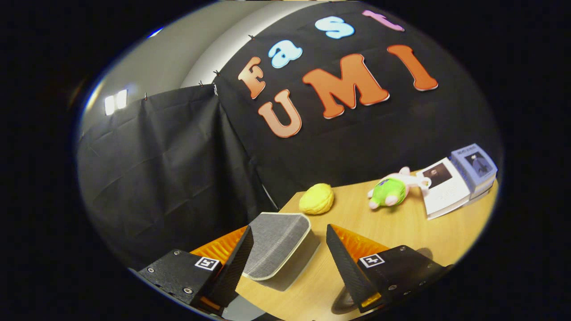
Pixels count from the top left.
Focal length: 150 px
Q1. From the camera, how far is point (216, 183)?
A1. 943 millimetres

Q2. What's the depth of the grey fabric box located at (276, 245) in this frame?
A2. 306 millimetres

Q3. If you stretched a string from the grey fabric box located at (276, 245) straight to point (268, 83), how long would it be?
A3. 1002 millimetres

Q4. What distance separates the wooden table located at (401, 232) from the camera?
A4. 304 millimetres

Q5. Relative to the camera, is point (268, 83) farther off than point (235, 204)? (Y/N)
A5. N

